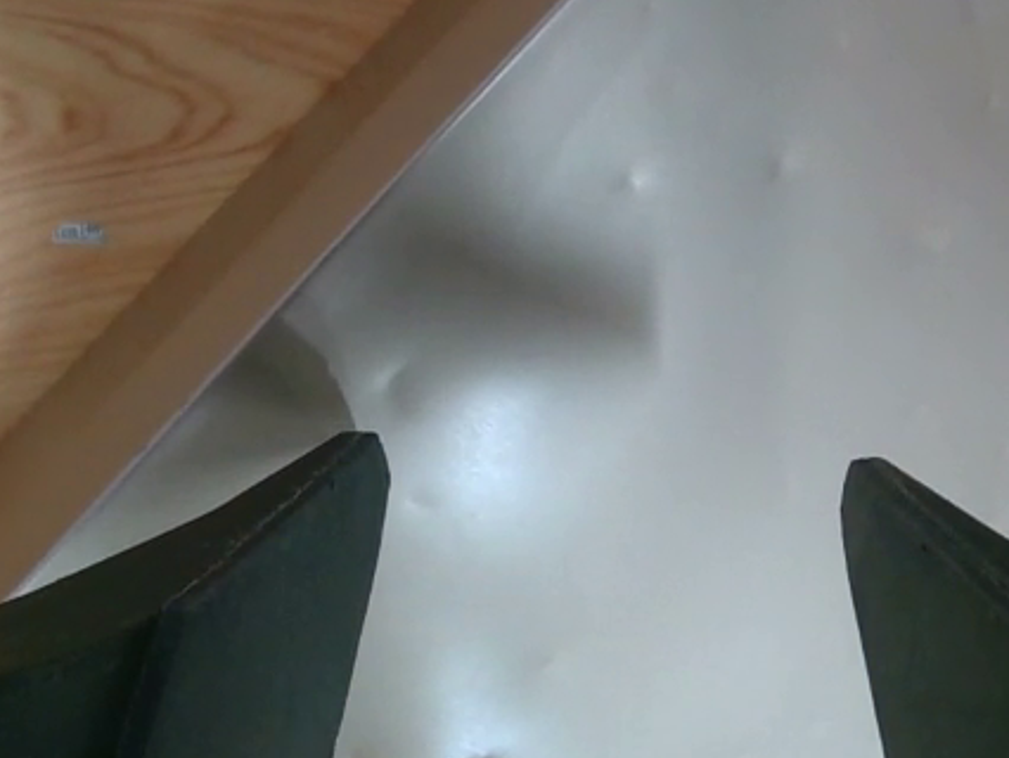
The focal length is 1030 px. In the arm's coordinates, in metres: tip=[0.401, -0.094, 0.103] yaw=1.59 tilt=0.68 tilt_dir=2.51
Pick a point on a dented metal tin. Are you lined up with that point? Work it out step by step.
Dented metal tin: pixel (920, 117)
Going straight down, the gripper lands at: (554, 413)
Offset right in the image ~ 0.068 m
Offset up in the image ~ 0.045 m
Image right, in the arm's axes = (cos(yaw), sin(yaw)) = (cos(1.59), sin(1.59)) = (-0.019, 1.000)
Image up, in the arm's axes = (-sin(yaw), cos(yaw)) = (-1.000, -0.019)
Move = offset right * image right + offset up * image up = 0.068 * (-0.019, 1.000) + 0.045 * (-1.000, -0.019) = (-0.046, 0.067) m
Target = tip + move = (0.401, -0.094) + (-0.046, 0.067) = (0.355, -0.027) m
Length of the move = sqrt((-0.046)**2 + 0.067**2) = 0.081 m
Lined up (within 0.02 m)? 0.081 >= 0.02, so no
